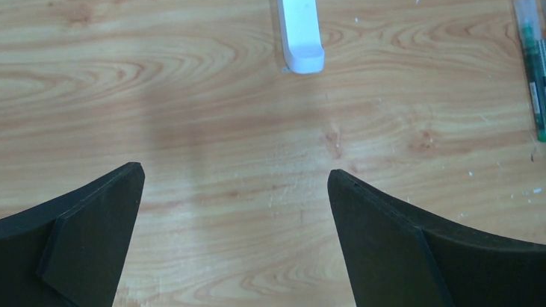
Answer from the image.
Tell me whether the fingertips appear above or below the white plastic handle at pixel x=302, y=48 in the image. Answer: In the image, the fingertips are below the white plastic handle at pixel x=302, y=48.
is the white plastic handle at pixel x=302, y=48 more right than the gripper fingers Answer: yes
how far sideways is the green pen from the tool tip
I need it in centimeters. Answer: From here, 28.5cm right.
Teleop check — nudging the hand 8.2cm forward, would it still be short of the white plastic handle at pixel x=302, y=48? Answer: yes
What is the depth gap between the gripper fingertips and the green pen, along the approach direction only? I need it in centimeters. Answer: The green pen is 17.2cm ahead.
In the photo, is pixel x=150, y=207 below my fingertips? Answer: Yes.
